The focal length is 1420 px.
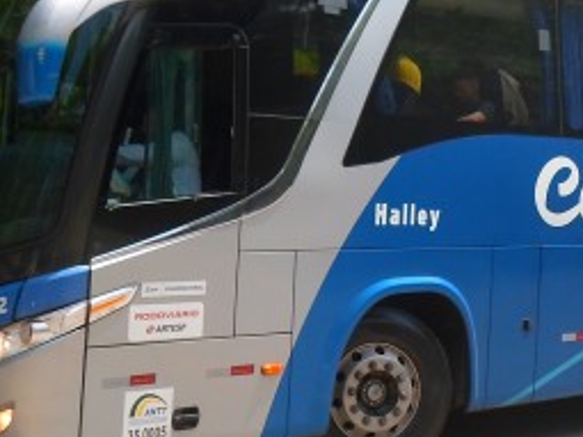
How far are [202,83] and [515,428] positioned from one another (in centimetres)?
448

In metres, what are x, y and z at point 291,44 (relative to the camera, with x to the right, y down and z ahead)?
(0.00, -0.99, 8.06)

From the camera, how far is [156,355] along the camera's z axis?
7473 millimetres

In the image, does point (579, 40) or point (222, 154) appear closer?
point (222, 154)

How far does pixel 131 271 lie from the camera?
24.2ft

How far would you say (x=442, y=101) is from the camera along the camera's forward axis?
8.82 metres

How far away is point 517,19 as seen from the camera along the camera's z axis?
934cm

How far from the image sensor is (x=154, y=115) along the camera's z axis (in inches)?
297

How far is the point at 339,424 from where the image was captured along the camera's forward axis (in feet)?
28.0

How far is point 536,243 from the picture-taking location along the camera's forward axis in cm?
945

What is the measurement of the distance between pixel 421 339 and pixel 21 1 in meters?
3.12

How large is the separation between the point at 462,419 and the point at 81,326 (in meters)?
4.96

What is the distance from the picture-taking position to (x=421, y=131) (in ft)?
28.5

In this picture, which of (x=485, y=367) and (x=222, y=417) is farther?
(x=485, y=367)

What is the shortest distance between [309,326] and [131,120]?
1614mm

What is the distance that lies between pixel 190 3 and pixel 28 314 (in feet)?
6.18

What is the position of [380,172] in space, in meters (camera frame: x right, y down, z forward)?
(0.53, -0.27, 8.48)

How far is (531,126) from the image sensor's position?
9.38 m

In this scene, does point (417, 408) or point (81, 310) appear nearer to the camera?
point (81, 310)

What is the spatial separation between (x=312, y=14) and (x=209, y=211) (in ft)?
4.41

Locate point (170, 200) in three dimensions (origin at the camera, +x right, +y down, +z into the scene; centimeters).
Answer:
(-64, -10, 758)
